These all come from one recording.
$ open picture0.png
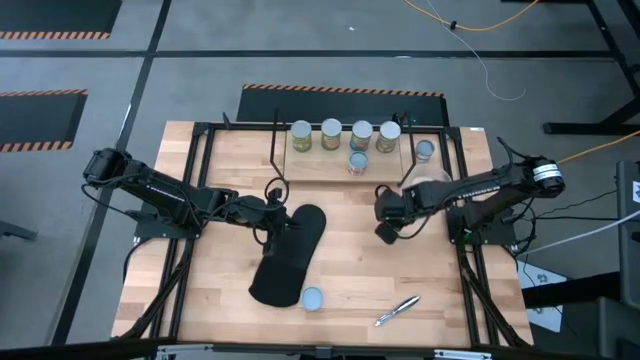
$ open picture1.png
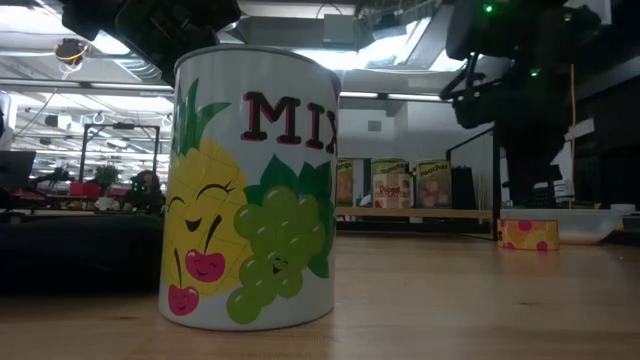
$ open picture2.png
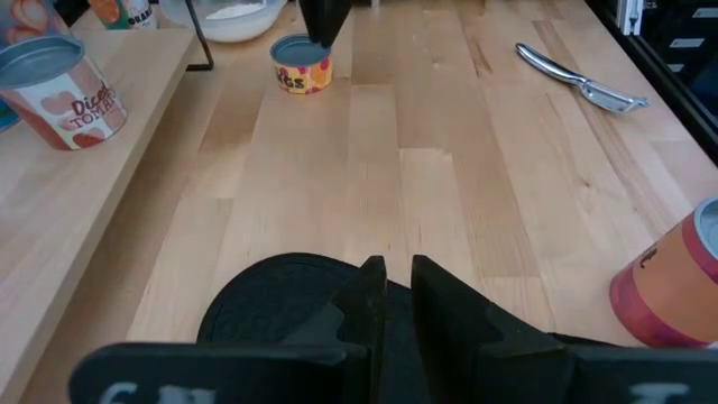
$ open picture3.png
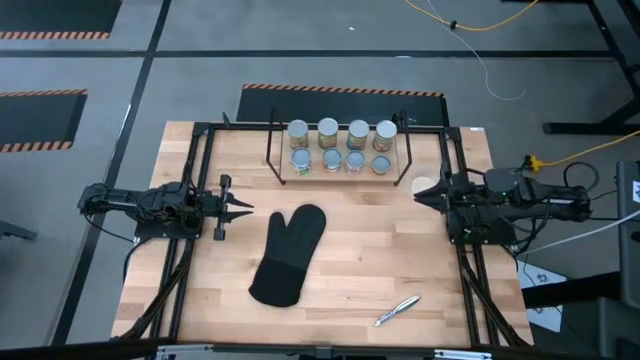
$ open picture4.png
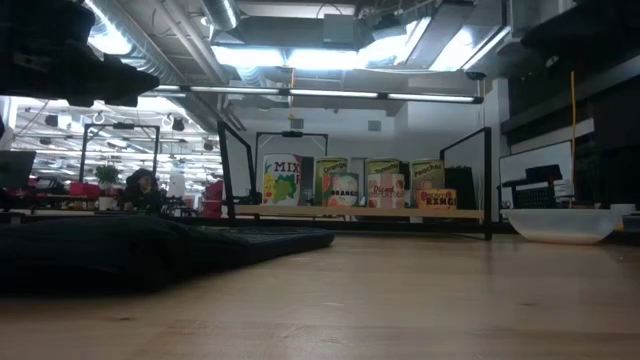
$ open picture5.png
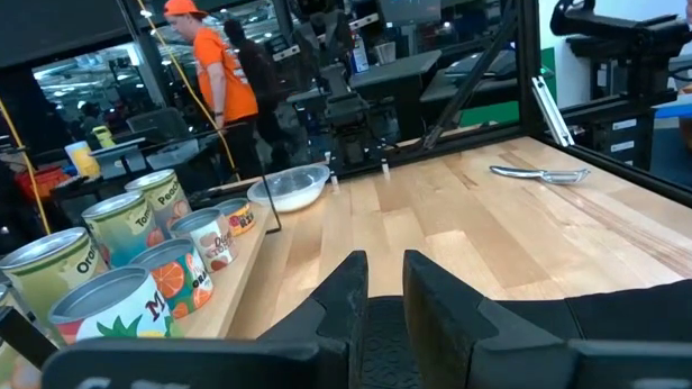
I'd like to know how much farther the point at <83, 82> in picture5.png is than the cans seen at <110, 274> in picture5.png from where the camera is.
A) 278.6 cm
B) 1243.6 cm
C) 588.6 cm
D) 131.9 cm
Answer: A) 278.6 cm
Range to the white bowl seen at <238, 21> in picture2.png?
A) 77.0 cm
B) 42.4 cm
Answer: B) 42.4 cm
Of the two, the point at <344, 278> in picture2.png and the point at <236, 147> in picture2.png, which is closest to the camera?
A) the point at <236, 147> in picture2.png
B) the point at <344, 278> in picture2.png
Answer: B) the point at <344, 278> in picture2.png
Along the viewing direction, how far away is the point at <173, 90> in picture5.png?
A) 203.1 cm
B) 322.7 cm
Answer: B) 322.7 cm
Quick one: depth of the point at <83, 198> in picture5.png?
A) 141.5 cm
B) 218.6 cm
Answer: B) 218.6 cm
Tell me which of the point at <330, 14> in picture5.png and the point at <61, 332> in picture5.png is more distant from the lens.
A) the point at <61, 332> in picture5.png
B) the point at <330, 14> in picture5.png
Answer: B) the point at <330, 14> in picture5.png
